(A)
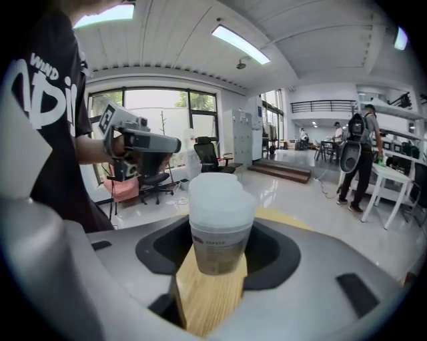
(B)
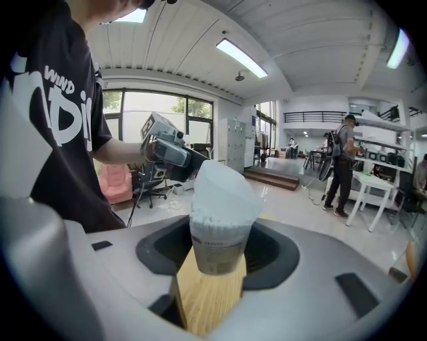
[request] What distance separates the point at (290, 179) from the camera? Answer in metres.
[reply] From the lens, the point at (290, 179) is about 2.45 m away.
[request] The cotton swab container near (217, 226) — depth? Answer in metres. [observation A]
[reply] Looking through the camera, the cotton swab container near (217, 226) is about 0.06 m away.
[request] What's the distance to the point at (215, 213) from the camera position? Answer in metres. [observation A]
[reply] The camera sees the point at (215, 213) at a depth of 0.06 m.
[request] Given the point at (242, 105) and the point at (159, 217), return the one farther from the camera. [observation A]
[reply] In terms of distance to the camera, between the point at (242, 105) and the point at (159, 217) the larger belongs to the point at (242, 105).
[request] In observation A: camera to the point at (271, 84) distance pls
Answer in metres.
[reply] The point at (271, 84) sits 2.40 m from the camera.
